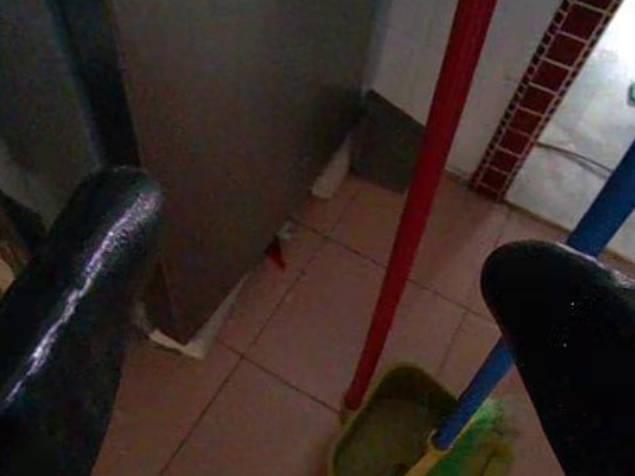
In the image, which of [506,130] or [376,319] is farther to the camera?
[506,130]

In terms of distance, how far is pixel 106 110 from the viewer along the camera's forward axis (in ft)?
1.54

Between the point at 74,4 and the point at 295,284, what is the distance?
672mm

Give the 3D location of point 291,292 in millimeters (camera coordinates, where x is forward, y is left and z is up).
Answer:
(992, 47, -96)

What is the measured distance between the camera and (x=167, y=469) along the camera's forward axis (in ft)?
2.64

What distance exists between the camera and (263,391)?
888 mm

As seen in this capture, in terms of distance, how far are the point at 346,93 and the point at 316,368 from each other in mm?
471

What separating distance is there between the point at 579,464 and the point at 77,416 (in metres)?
0.07

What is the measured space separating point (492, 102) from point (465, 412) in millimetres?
644

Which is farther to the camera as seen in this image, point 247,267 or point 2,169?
point 247,267

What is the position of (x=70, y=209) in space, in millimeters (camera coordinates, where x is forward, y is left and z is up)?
(85, 38, 4)

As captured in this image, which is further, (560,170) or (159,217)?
(560,170)

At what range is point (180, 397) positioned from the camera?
34.07 inches

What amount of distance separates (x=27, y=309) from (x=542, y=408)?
0.247 feet

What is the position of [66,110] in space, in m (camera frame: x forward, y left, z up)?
(0.496, 0.228, 0.116)

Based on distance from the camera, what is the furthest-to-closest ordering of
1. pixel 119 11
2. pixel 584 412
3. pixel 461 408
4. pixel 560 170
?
1. pixel 560 170
2. pixel 461 408
3. pixel 119 11
4. pixel 584 412

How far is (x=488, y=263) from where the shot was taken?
108mm

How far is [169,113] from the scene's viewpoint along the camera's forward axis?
20.11 inches

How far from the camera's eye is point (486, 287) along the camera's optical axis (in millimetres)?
107

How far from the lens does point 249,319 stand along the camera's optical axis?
3.125 ft

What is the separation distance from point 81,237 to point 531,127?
1.06 m

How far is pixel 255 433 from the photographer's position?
85.1cm

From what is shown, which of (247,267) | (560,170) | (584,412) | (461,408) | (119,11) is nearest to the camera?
(584,412)
